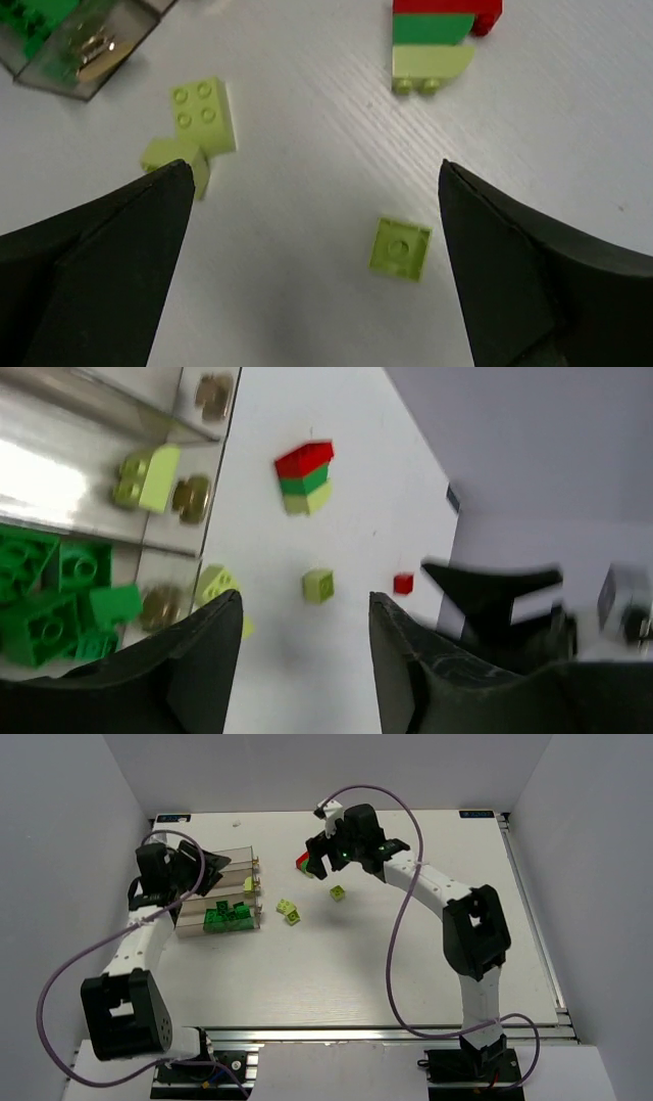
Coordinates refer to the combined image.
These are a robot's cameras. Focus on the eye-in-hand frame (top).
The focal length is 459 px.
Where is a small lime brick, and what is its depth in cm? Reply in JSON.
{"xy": [401, 248], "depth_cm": 26.4}
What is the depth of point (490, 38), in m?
0.29
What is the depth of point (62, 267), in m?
0.08
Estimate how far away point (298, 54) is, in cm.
30.8
